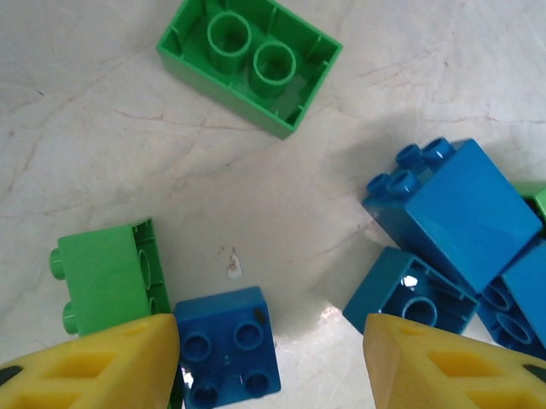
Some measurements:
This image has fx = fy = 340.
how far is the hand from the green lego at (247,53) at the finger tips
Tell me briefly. 0.09 m in a straight line.
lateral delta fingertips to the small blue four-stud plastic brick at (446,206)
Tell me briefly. Should be 0.05 m right.
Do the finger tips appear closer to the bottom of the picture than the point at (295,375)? No.
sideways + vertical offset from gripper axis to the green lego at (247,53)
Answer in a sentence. It's 0.01 m left and 0.07 m up in the gripper's frame.
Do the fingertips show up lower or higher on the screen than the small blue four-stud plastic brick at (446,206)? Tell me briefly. In the camera image, the fingertips appear lower than the small blue four-stud plastic brick at (446,206).
